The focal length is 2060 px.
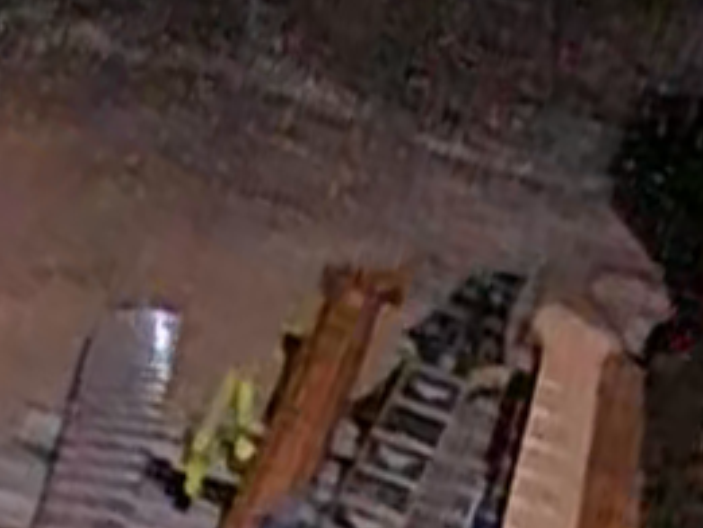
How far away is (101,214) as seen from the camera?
1.61 meters

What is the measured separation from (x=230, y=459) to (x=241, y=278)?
184mm

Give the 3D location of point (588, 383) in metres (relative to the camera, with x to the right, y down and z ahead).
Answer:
(0.159, 0.081, 1.409)

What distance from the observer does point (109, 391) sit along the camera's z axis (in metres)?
1.51

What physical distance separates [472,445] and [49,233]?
45.5 centimetres

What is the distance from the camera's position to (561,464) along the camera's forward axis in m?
1.37

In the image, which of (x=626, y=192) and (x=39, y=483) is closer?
(x=39, y=483)

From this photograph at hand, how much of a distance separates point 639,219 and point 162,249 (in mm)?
383

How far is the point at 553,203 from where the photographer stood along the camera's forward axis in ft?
5.67

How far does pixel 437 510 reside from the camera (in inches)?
50.93

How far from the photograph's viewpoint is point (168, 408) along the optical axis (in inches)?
57.90

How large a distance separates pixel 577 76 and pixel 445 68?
176 mm

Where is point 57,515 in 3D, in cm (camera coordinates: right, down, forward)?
(-20.7, 17.8, 144.1)

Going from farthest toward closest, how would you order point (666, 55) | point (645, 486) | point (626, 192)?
point (626, 192) → point (666, 55) → point (645, 486)

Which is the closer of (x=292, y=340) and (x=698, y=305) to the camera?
(x=292, y=340)

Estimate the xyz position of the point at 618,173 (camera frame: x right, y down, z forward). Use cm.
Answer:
(20.9, -7.1, 164.5)

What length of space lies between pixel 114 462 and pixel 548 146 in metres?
0.46

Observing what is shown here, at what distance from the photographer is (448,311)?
1.49 m

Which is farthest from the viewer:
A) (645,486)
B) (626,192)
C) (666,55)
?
(626,192)

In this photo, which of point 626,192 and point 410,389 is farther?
point 626,192

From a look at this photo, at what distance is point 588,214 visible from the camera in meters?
1.70

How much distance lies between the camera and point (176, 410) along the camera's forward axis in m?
1.47

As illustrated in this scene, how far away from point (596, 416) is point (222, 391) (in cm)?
25.8
